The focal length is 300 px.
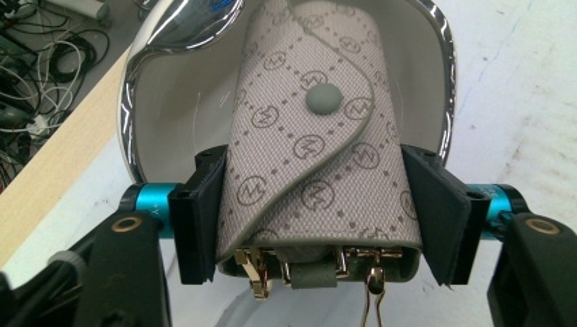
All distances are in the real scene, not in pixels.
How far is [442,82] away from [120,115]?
12.0 centimetres

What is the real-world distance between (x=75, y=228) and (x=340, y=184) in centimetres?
22.5

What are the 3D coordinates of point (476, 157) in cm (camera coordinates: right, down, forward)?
(11.3, -0.4, 17.7)

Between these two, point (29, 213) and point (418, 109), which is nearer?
point (418, 109)

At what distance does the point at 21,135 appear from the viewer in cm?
110.0

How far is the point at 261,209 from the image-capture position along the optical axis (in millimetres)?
77

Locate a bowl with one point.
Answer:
[146, 102]

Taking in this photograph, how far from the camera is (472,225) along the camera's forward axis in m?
0.068

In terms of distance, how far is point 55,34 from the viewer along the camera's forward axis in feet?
3.941

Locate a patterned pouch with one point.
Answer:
(313, 143)

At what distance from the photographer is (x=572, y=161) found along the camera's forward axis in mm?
166

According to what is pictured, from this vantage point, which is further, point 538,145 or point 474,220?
point 538,145

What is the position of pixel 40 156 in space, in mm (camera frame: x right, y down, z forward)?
(-229, -7, 269)

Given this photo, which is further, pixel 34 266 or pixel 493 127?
pixel 34 266

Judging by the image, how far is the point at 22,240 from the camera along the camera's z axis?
233 millimetres

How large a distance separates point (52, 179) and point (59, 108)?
1080mm

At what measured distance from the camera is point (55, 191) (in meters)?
0.252

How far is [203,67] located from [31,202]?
0.236m

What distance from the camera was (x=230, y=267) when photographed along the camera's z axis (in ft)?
0.280
